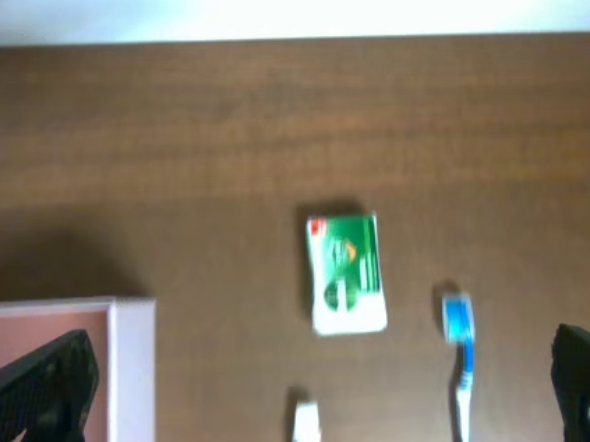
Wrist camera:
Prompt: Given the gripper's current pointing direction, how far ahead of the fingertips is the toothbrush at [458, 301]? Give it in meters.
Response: 0.232

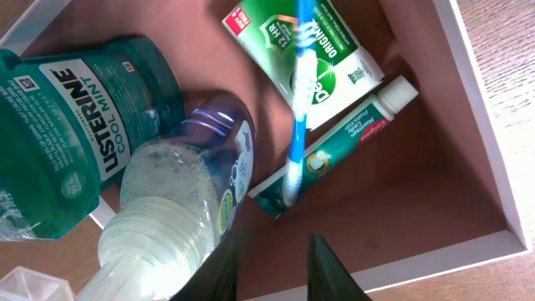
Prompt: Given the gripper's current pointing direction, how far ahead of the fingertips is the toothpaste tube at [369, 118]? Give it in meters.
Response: 0.095

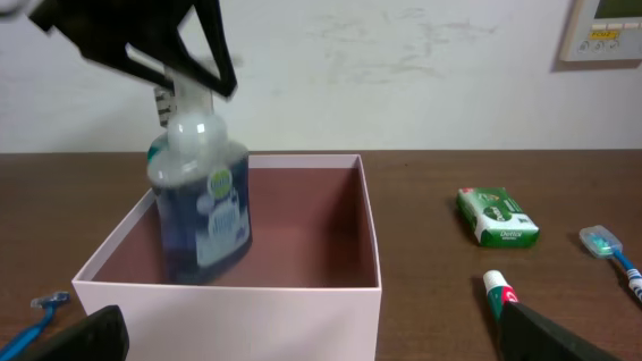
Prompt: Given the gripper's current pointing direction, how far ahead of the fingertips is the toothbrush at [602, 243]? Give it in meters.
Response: 0.241

